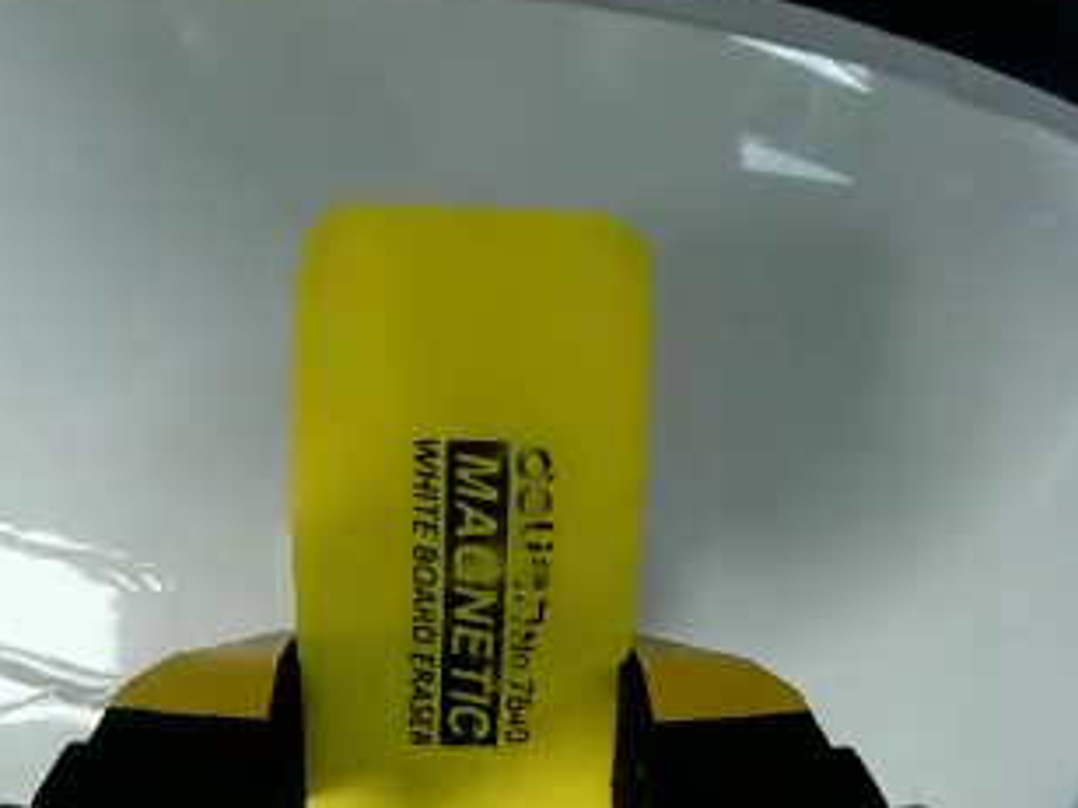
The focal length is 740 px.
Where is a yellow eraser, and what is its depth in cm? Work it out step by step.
Location: (477, 344)
Endpoints: (295, 554), (638, 554)
Span in the image = 638 - 295 = 343 px
Physical span ~ 4.4 cm
Distance = focal length * physical span / span in the image = 740 * 4.4 / 343 = 9.5 cm
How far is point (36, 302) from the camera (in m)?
0.16
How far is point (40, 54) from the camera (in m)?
0.16
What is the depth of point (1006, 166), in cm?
19.2
